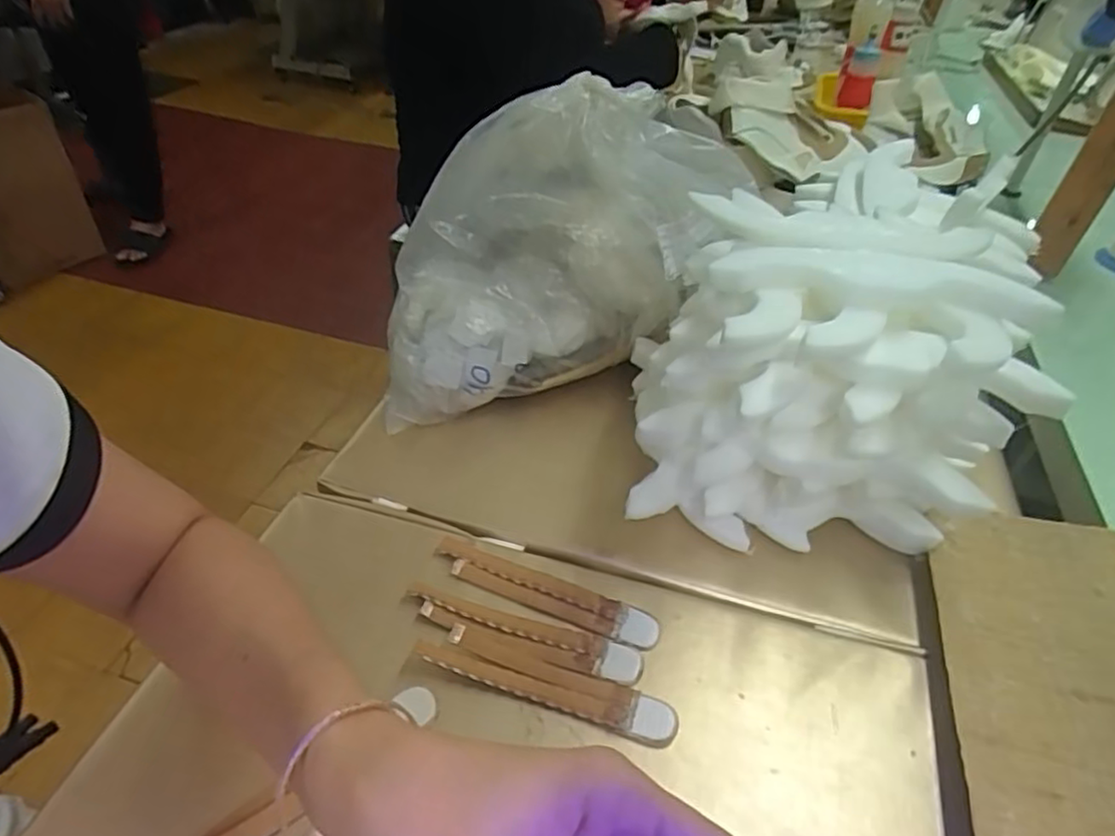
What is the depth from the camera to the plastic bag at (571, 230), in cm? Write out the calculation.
Edges: (642, 83), (418, 424)
Actual size across the line of sight ≈ 33.7 cm
Size in the image = √((642 - 418)² + (424 - 83)²) = 408 px
Focal length ≈ 670 px
Depth = focal length · actual size / size in the image = 670 · 33.7 / 408 = 55.3 cm
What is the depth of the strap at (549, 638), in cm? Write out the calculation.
Edges: (408, 595), (642, 671)
Actual size across the line of sight ≈ 15.2 cm
Size in the image = √((642 - 408)² + (671 - 595)²) = 246 px
Depth = focal length · actual size / size in the image = 670 · 15.2 / 246 = 41.4 cm
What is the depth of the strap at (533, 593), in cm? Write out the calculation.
Edges: (435, 549), (658, 639)
Actual size across the line of sight ≈ 15.6 cm
Size in the image = √((658 - 435)² + (639 - 549)²) = 240 px
Depth = focal length · actual size / size in the image = 670 · 15.6 / 240 = 43.5 cm
